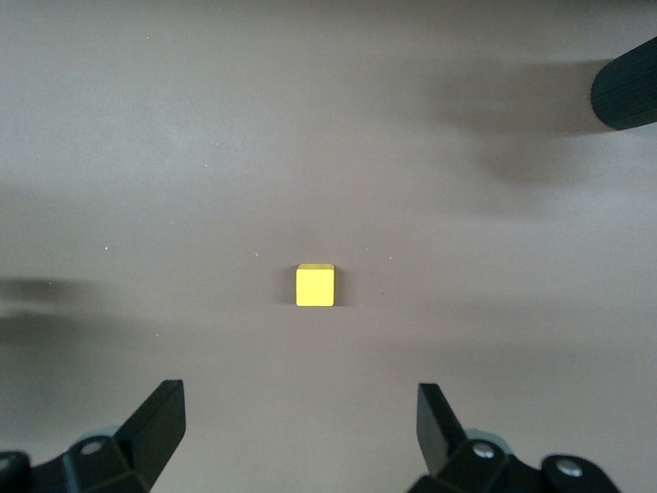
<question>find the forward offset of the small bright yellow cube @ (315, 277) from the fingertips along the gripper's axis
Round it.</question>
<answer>roughly 14 inches</answer>
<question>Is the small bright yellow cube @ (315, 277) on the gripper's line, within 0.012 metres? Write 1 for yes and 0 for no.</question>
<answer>0</answer>
